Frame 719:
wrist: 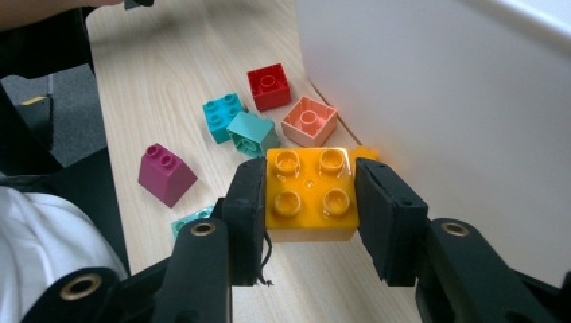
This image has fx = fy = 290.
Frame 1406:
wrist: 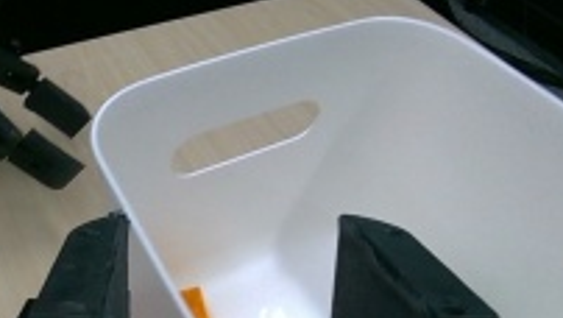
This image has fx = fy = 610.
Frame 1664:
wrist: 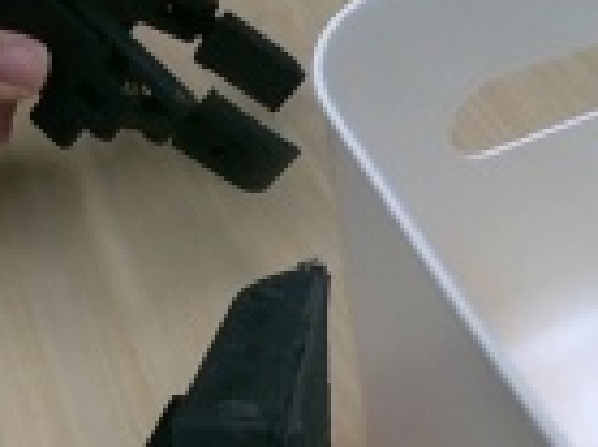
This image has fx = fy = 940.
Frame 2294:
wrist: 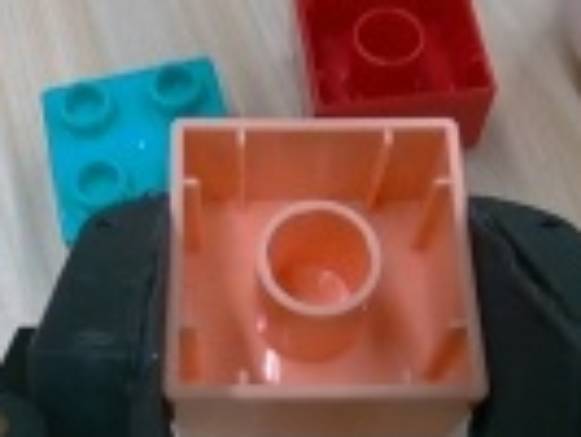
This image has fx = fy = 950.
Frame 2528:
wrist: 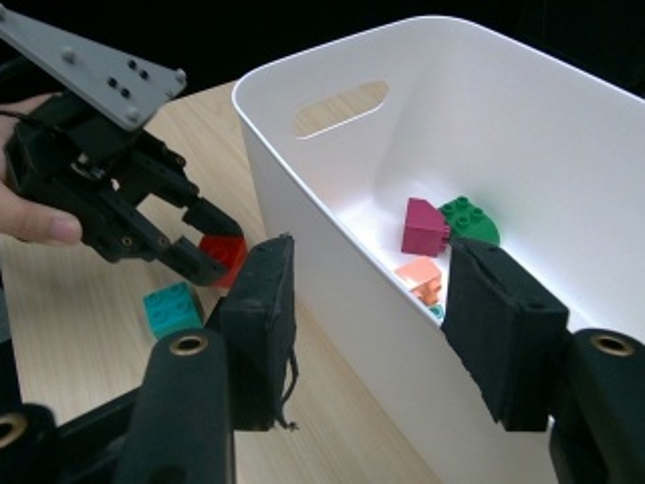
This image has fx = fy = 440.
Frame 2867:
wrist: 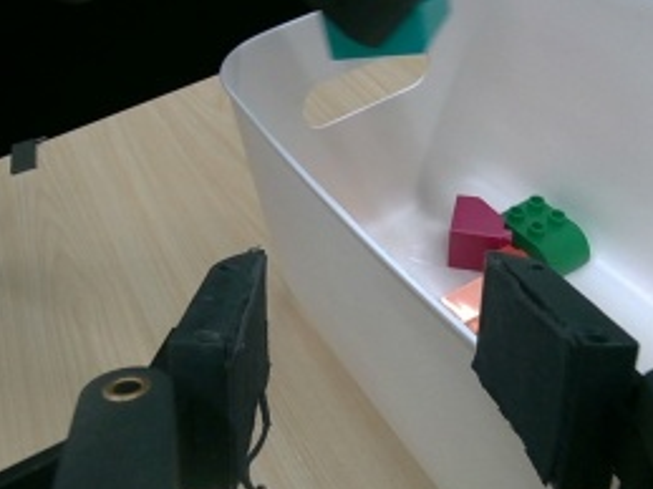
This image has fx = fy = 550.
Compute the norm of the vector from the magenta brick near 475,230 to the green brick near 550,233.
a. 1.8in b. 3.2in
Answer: a
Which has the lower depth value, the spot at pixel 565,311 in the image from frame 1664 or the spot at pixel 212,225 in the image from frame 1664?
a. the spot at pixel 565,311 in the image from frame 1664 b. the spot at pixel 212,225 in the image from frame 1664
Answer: a
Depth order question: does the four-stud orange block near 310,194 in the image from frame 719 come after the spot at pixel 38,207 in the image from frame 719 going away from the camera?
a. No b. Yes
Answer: a
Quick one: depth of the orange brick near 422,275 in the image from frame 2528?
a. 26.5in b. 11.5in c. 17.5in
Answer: b
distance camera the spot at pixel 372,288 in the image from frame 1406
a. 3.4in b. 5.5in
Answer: a
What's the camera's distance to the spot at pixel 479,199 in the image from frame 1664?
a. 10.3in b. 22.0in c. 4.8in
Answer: a
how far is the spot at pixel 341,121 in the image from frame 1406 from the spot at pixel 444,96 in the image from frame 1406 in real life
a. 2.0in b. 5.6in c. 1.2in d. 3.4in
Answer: a
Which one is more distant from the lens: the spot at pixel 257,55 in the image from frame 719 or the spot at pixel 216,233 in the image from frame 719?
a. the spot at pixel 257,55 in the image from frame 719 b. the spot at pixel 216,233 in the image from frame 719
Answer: a
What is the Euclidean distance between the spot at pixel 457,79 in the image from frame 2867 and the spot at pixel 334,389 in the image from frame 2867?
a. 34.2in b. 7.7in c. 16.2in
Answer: b
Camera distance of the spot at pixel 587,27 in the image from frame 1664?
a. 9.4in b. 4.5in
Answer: a
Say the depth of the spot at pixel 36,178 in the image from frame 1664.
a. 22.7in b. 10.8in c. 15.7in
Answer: c
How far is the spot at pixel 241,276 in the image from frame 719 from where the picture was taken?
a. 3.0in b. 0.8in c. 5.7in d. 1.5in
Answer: a
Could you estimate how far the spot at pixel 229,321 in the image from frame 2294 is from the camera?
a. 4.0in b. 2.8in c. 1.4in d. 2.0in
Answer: a
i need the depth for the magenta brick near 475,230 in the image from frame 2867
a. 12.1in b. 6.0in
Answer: a
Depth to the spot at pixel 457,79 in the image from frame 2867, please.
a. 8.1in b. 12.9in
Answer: b
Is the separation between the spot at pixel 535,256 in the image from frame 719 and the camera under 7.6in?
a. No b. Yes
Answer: b
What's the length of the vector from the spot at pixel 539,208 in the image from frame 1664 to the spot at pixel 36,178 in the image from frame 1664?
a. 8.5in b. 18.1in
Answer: a
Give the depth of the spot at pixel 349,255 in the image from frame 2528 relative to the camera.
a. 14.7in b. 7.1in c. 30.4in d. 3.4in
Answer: b
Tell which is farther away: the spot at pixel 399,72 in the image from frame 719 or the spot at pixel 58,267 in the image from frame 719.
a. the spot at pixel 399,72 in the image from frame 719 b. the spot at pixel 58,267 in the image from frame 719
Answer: b
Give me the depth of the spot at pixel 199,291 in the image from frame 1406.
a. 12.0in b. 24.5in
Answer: a
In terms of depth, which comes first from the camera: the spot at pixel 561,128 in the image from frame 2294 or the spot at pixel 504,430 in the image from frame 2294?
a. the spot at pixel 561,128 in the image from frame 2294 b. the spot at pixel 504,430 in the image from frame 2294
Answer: b
